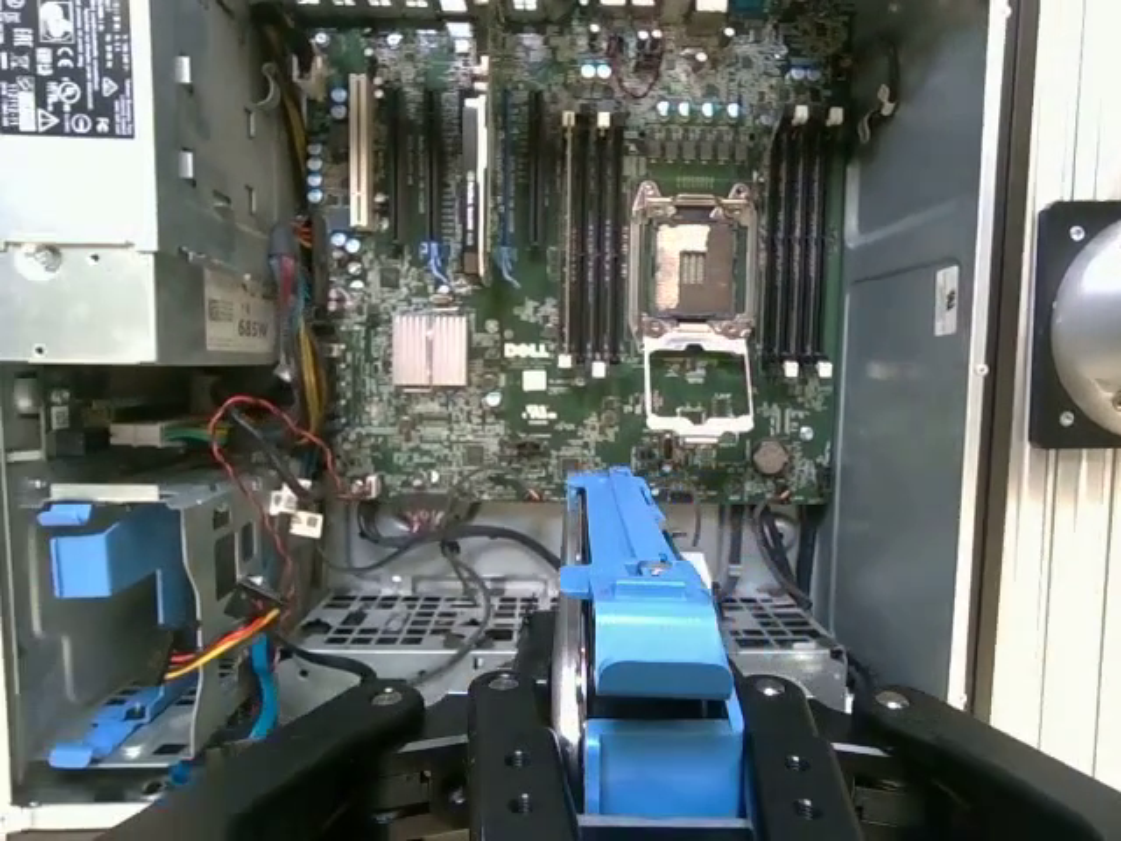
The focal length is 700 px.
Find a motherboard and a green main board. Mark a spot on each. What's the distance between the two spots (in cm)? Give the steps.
Motherboard: pixel (578, 211), depth ≈ 41.8 cm
Green main board: pixel (426, 438), depth ≈ 43.2 cm
Offset across the image ≈ 16.7 cm
Depth offset = 43.2 − 41.8 = 1.4 cm
Straight-line distance = √(offset across the image² + depth offset²) = √(16.7² + 1.4²) = 16.8 cm
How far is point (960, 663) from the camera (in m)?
0.294
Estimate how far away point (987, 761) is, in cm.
9.3
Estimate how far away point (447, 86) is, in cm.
41.4
